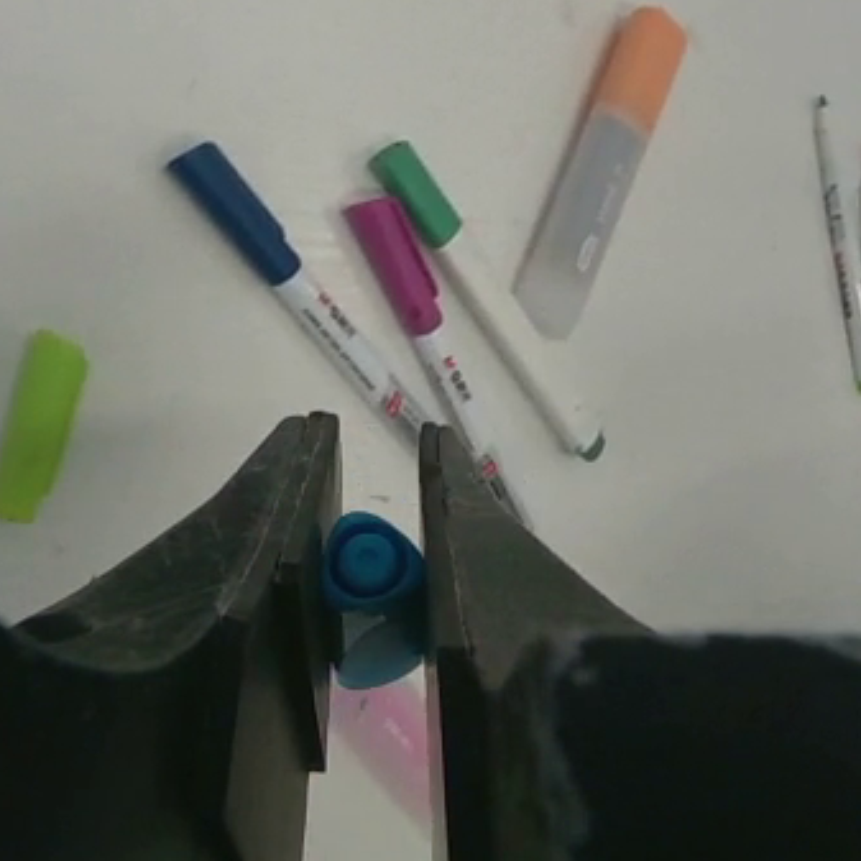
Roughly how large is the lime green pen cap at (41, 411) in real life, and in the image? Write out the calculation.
Physical size ≈ 4.0 cm
Endpoints: (13, 519), (61, 339)
Apparent size = √((61 − 13)² + (519 − 339)²) = 186 px
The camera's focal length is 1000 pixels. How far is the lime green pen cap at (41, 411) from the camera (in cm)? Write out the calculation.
Distance from the camera = focal length × physical size / apparent size = 1000 × 4.0 / 186 = 21.5 cm
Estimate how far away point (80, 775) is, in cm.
4.7
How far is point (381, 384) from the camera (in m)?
0.274
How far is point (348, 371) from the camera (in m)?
0.271
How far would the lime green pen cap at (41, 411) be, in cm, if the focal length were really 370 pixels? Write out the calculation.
Distance from the camera = focal length × physical size / apparent size = 370 × 4.0 / 186 = 8.0 cm
